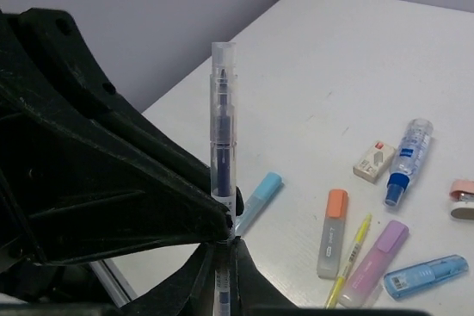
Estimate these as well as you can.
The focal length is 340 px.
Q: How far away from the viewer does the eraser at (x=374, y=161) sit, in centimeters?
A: 44.0
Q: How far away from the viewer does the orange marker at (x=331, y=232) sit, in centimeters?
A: 40.7
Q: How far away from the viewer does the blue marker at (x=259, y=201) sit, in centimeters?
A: 46.3
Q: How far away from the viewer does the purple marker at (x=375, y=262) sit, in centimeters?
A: 37.3
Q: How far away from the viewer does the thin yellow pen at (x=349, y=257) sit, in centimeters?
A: 39.0
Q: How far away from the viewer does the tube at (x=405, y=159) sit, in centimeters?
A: 41.2
